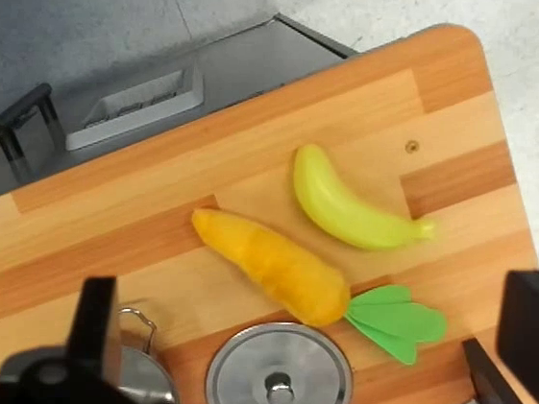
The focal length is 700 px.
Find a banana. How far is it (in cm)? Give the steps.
Position in the image: (347, 213)
Edges: (292, 169), (406, 245)
Apparent size = sqrt((406 - 292)^2 + (245 - 169)^2) = 137 px
Physical size: about 8.4 cm
Distance from the camera = focal length * physical size / apparent size = 700 * 8.4 / 137 = 42.9 cm
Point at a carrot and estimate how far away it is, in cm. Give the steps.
Position in the image: (284, 272)
Edges: (193, 211), (344, 312)
Apparent size = sqrt((344 - 193)^2 + (312 - 211)^2) = 182 px
Physical size: about 10.7 cm
Distance from the camera = focal length * physical size / apparent size = 700 * 10.7 / 182 = 41.2 cm
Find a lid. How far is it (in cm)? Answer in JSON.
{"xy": [280, 386], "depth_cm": 45.9}
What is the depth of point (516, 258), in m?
0.44
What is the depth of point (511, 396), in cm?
42.9
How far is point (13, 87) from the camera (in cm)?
96.3
